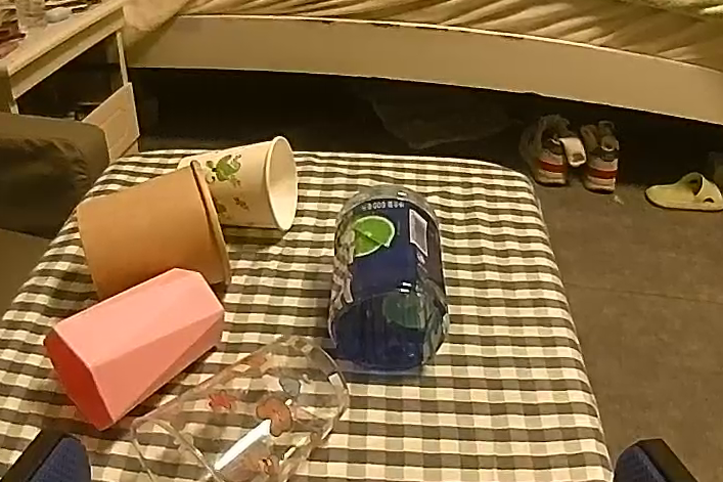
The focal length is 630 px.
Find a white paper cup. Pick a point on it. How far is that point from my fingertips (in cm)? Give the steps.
Where the fingertips would meet: pixel (359, 429), depth ≈ 12.9 cm
White paper cup: pixel (250, 181), depth ≈ 44.4 cm
Ahead = object depth − fingertip depth = 44.4 − 12.9 = 31.5 cm
Right of the fingertips ≈ -7.5 cm
Down from the fingertips ≈ -8.9 cm
Distance = √(ahead² + right² + down²) = √(31.5² + (-7.5)² + (-8.9)²) = 33.6 cm
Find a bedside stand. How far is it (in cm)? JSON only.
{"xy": [96, 38], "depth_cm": 125.3}
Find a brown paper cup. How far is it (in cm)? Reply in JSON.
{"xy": [152, 227], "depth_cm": 37.5}
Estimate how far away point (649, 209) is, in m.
1.460
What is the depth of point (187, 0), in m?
1.391
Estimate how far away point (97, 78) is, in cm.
137.3
